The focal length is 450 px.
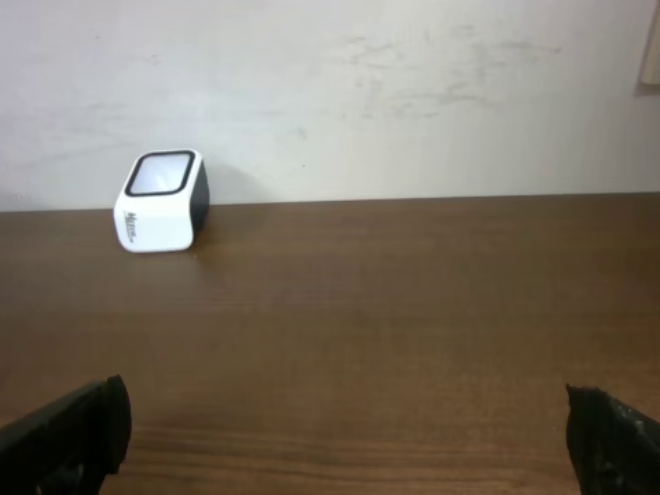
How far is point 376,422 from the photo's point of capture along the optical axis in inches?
11.92

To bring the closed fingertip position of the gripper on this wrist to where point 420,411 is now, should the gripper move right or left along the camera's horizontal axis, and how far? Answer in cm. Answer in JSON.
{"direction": "right", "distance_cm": 6.1}

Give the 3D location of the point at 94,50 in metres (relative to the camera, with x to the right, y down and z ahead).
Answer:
(-0.302, -0.253, 0.573)

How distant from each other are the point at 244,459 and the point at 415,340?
0.537 feet

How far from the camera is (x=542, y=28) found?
0.52 meters

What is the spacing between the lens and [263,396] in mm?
330

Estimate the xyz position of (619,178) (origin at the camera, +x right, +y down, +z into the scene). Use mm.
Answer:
(399, -96, 603)

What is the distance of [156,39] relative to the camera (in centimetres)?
56.1

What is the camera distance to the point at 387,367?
0.35m

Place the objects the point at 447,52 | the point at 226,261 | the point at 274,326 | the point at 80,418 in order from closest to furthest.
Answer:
the point at 80,418
the point at 274,326
the point at 226,261
the point at 447,52

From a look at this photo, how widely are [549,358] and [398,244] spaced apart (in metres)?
0.22

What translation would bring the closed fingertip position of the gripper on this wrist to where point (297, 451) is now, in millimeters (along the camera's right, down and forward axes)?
(-22, 97, 192)

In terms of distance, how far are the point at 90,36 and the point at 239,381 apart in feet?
1.61

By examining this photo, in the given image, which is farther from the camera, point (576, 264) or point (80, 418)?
point (576, 264)

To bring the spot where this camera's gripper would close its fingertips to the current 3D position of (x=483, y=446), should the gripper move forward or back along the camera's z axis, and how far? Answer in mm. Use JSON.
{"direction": "forward", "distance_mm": 185}

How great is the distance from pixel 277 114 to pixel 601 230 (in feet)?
1.40

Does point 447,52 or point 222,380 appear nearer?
point 222,380

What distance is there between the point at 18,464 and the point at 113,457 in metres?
0.03

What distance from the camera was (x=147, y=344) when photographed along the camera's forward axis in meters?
0.39

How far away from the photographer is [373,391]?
12.90 inches

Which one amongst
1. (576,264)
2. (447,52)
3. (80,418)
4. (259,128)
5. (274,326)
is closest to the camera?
(80,418)

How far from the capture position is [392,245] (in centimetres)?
51.7

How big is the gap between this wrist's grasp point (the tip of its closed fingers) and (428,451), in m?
0.22

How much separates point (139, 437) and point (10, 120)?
54.5cm

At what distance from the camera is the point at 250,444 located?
0.29m

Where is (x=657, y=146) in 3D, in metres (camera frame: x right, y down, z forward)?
(0.436, -0.134, 0.579)
